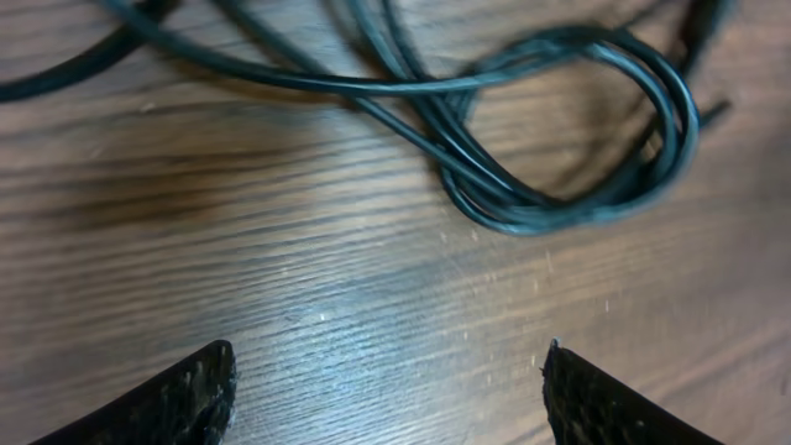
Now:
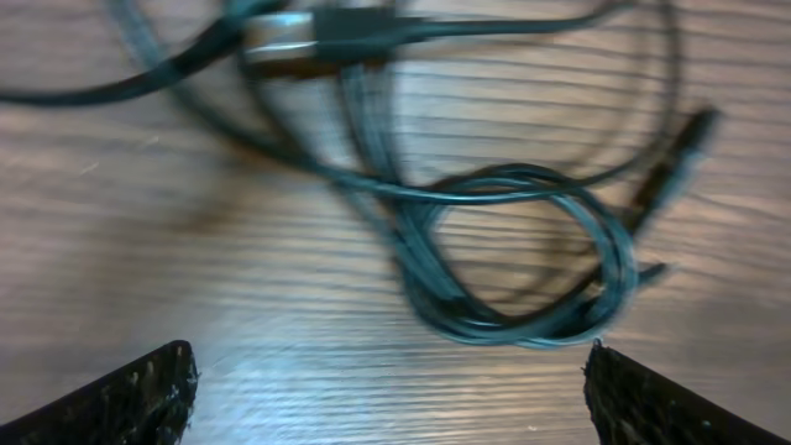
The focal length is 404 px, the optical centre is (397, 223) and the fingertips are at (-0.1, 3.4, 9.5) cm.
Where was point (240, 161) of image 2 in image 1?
[246, 105]
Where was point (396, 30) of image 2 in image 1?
out of view
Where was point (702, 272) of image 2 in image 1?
[767, 103]
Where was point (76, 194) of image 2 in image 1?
[93, 183]
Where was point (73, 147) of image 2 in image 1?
[73, 133]
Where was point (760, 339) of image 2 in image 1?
out of view
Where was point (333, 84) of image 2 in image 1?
out of view
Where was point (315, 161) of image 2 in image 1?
[320, 77]
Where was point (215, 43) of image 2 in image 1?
out of view
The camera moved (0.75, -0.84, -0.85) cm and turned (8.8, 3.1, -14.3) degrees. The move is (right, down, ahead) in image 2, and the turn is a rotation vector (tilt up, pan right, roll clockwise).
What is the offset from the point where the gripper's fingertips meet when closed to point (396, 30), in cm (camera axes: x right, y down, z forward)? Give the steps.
In image 1: out of view, so can't triangulate
Estimated depth: about 11.4 cm
Right of the camera = (x - centre x) * depth / focal length = (396 - 397) * 11.4 / 404 = 0.0 cm
Down from the camera = (y - centre y) * depth / focal length = (30 - 223) * 11.4 / 404 = -5.4 cm
Offset = (right, down, depth) - fingertips = (0.0, -5.4, 11.4) - (-0.1, 3.4, 9.5) = (0.1, -8.8, 1.9) cm
Between the fingers? no
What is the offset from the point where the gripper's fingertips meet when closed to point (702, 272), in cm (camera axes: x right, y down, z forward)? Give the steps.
In image 1: (767, 103)
Lens distortion: small
With the camera's turn undone = (767, 103) rotated by (-8.8, -3.1, 14.3) degrees = (733, 257)
Parallax in x = 733 - 702 = 31 px
Pixels from centre = 733 - 397 = 336 px
Depth = (focal length * move right - pixels from centre * move ahead) / parallax = (404 * 0.75 - 336 * (-0.85)) / 31 = (303 - (-285.6)) / 31 = 588.6 / 31 = 19.0 cm
Right of the camera: about 14.6 cm
Down from the camera: about 2.4 cm
Offset = (right, down, depth) - fingertips = (14.6, 2.4, 19.0) - (-0.1, 3.4, 9.5) = (14.7, -1.0, 9.5) cm
Between the fingers? no
